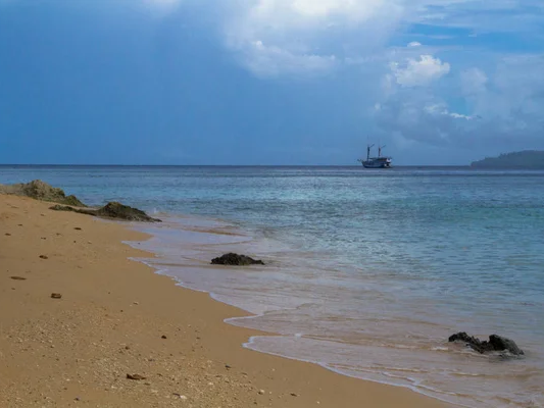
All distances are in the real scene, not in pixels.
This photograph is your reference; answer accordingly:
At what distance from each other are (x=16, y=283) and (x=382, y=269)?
8444mm

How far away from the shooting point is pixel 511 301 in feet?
36.7

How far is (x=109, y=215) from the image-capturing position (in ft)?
82.3

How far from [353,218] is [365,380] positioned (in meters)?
25.3

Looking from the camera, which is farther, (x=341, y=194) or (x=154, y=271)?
(x=341, y=194)

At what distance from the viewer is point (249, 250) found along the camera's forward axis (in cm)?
1793

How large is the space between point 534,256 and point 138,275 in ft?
38.7

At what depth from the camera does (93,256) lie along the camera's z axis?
43.4ft

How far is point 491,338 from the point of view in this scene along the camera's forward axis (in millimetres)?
7868

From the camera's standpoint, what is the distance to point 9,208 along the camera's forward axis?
1972cm

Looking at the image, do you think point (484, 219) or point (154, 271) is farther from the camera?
point (484, 219)

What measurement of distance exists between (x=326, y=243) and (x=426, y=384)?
13641 millimetres

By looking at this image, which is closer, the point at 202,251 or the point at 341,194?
the point at 202,251

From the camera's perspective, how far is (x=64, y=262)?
11.7 m

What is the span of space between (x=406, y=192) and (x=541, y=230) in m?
42.0

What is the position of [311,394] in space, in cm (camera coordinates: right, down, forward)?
(38, 180, 585)

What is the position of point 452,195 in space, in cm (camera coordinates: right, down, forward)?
(1784, -85, 6114)

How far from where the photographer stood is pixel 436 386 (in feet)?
21.4

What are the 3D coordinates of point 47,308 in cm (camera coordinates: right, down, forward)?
(-280, 131, 769)

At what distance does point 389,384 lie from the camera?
644cm

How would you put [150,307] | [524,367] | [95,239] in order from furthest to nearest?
[95,239], [150,307], [524,367]

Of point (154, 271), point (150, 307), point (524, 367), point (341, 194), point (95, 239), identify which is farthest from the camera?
point (341, 194)

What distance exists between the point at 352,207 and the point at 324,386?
3522 centimetres
